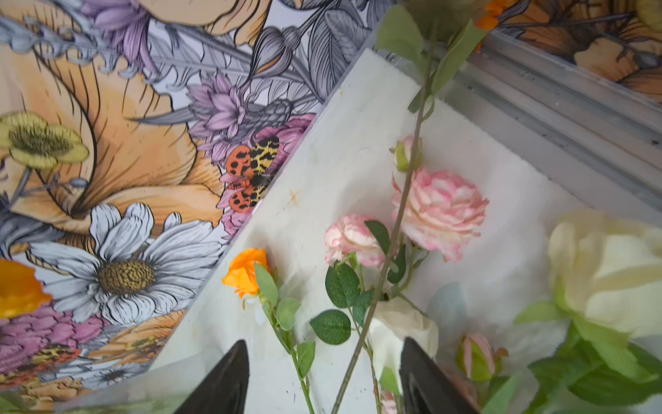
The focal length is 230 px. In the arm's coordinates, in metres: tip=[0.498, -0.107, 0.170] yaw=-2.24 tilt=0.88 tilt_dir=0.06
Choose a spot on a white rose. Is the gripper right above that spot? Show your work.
White rose: pixel (398, 321)
Spot straight below the gripper: (407, 308)
Error right in the image: about -0.004 m
Error up in the image: about -0.007 m
Image right, in the arm's axes = (cos(yaw), sin(yaw)) = (cos(-2.24), sin(-2.24)) = (-0.620, -0.784)
Image up, in the arm's axes = (-sin(yaw), cos(yaw)) = (0.784, -0.620)
Move = error right * image right + error up * image up = -0.004 * (-0.620, -0.784) + (-0.007) * (0.784, -0.620) = (-0.003, 0.007) m
Target = tip + move = (0.498, -0.107) + (-0.003, 0.007) = (0.495, -0.100) m
Length of the move = sqrt((-0.003)^2 + 0.007^2) = 0.008 m
Lined up (within 0.02 m)? 0.008 < 0.02, so yes
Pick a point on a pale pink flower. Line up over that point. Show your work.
Pale pink flower: pixel (447, 204)
Spot straight below the gripper: (407, 308)
Error right in the image: about 0.027 m
Error up in the image: about 0.069 m
Image right, in the arm's axes = (cos(yaw), sin(yaw)) = (cos(-2.24), sin(-2.24)) = (-0.620, -0.784)
Image up, in the arm's axes = (-sin(yaw), cos(yaw)) = (0.784, -0.620)
Move = error right * image right + error up * image up = 0.027 * (-0.620, -0.784) + 0.069 * (0.784, -0.620) = (0.037, -0.064) m
Target = tip + move = (0.498, -0.107) + (0.037, -0.064) = (0.535, -0.171) m
Length of the move = sqrt(0.037^2 + (-0.064)^2) = 0.074 m
Lined up before moving (within 0.02 m)? 0.074 >= 0.02, so no
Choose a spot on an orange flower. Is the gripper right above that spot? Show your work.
Orange flower: pixel (240, 278)
Spot straight below the gripper: (407, 308)
Error right in the image: about -0.247 m
Error up in the image: about 0.003 m
Image right, in the arm's axes = (cos(yaw), sin(yaw)) = (cos(-2.24), sin(-2.24)) = (-0.620, -0.784)
Image up, in the arm's axes = (-sin(yaw), cos(yaw)) = (0.784, -0.620)
Move = error right * image right + error up * image up = -0.247 * (-0.620, -0.784) + 0.003 * (0.784, -0.620) = (0.155, 0.192) m
Target = tip + move = (0.498, -0.107) + (0.155, 0.192) = (0.653, 0.085) m
Length of the move = sqrt(0.155^2 + 0.192^2) = 0.247 m
Lined up (within 0.02 m)? 0.247 >= 0.02, so no
